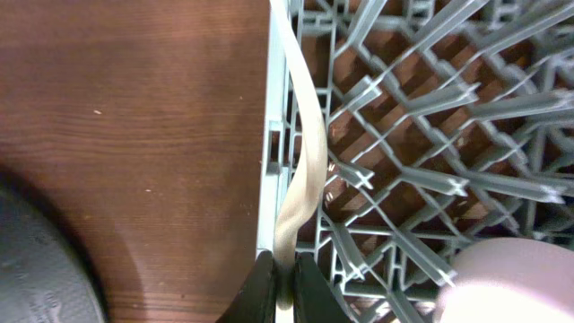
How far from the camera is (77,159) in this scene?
0.273 meters

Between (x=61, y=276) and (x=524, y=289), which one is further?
(x=61, y=276)

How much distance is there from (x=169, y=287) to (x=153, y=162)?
12.0 cm

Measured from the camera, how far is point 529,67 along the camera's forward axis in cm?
23.8

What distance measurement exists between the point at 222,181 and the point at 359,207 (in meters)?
0.126

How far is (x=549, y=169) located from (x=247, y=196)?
25.7 cm

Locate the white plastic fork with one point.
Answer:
(306, 153)

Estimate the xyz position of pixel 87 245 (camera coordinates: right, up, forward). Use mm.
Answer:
(-189, -81, 277)

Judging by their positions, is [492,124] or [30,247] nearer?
[492,124]

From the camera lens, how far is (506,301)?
0.168m

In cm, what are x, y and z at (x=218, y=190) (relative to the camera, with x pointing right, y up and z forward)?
(-6.1, -2.8, 27.0)

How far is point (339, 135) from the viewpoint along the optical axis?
0.250 meters

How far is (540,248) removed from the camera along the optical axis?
0.181m

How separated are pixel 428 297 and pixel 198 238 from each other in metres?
0.209

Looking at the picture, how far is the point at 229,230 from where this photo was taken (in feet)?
0.892

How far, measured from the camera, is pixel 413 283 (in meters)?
0.251

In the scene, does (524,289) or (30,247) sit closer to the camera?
(524,289)

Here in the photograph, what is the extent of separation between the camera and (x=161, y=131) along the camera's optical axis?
270mm
